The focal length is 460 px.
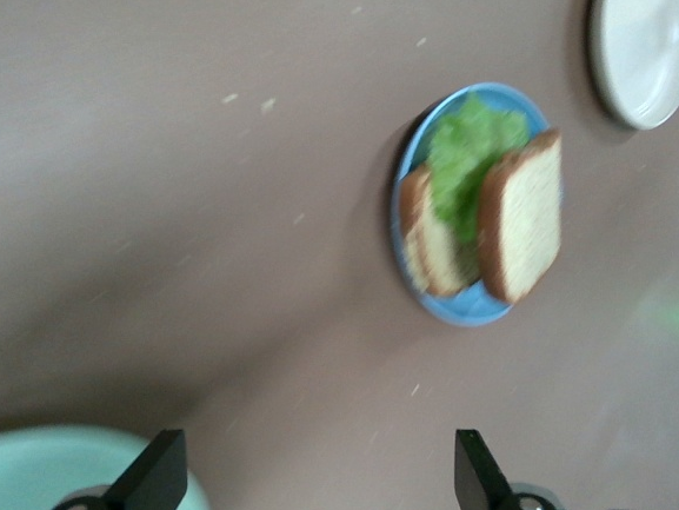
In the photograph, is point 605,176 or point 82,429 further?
point 605,176

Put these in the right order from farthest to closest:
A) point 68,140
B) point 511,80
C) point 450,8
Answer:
point 511,80 > point 450,8 > point 68,140

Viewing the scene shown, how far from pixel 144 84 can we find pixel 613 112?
0.500 meters

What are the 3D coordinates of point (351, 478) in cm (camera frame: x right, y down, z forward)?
(1.0, 18.7, 37.5)

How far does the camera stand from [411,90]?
364mm

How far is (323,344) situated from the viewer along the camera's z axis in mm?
346

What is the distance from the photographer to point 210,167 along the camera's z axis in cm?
28.8

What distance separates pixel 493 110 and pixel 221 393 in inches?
11.56

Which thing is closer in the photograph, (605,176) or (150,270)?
(150,270)

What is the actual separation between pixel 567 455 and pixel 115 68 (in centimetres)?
61.4

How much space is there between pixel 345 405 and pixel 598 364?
1.255 ft

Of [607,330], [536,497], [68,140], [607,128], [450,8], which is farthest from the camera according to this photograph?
[607,330]

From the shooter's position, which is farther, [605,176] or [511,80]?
[605,176]

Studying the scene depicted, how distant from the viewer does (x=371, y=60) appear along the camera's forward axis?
0.343 m

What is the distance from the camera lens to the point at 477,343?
0.439 m

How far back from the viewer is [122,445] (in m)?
0.257

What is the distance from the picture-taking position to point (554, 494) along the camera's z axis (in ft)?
1.787

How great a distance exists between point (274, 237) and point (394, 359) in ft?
0.504

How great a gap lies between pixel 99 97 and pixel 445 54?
26.5 centimetres

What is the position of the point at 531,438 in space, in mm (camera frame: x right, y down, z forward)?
(218, 209, 505)

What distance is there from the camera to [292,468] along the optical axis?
0.344 metres

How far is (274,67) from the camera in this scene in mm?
304

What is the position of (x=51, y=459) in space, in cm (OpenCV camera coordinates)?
(-15.7, 11.1, 24.7)
